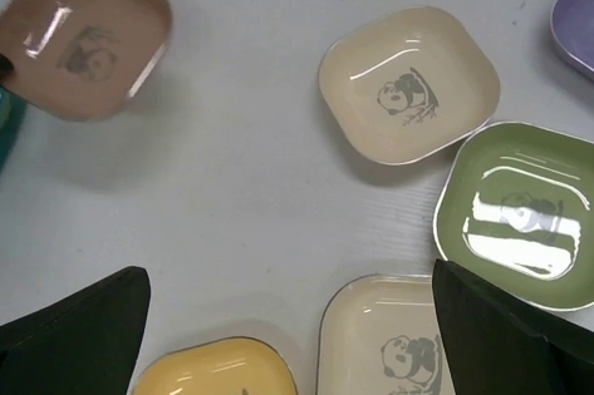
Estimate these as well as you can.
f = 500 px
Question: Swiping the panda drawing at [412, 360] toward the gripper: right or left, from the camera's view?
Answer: Left.

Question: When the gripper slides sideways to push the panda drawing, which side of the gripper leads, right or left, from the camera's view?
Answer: Right.

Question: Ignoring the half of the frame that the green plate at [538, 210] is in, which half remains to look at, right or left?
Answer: Left.

